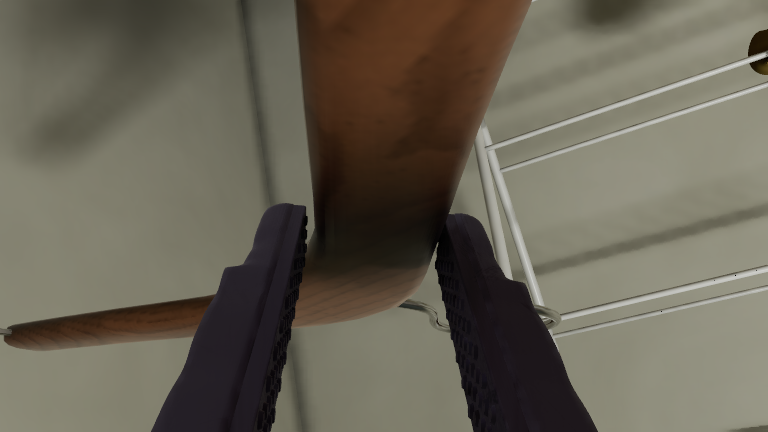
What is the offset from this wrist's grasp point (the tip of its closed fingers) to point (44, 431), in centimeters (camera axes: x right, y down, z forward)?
(-37.7, 23.6, 49.9)

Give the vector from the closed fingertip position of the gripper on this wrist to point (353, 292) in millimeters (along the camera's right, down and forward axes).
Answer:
(-7, 20, 29)

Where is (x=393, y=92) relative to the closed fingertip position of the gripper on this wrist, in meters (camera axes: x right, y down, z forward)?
(0.005, -0.024, -0.081)

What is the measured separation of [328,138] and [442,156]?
0.81 inches

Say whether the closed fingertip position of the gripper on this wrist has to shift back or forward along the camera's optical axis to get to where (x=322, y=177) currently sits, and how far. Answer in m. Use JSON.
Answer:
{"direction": "back", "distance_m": 0.050}

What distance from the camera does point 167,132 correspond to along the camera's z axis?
1.036 meters

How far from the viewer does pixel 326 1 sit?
71mm

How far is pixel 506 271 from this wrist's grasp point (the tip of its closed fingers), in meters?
0.502

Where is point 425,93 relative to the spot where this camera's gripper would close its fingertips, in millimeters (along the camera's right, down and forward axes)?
(9, -24, -81)

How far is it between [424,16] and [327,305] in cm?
15.7

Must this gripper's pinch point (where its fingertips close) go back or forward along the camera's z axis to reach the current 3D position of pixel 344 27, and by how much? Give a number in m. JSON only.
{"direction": "back", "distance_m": 0.093}

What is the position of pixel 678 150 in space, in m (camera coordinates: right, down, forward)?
(0.495, -0.110, 1.000)

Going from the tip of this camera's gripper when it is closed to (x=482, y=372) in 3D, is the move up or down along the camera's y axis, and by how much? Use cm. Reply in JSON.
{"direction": "down", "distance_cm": 2.3}

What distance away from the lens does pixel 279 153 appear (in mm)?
1316

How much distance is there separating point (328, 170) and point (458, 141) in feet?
0.087

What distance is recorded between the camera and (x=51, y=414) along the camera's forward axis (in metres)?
0.681

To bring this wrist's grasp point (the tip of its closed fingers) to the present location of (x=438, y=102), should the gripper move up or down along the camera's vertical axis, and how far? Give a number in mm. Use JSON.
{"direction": "up", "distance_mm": 23}

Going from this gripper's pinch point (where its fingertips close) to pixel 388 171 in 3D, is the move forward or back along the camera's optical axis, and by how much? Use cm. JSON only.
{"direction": "back", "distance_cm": 5.7}

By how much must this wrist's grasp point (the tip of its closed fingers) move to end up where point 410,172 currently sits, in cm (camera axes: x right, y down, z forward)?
(0.8, -1.4, -5.7)

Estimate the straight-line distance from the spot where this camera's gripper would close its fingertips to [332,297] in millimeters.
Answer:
45
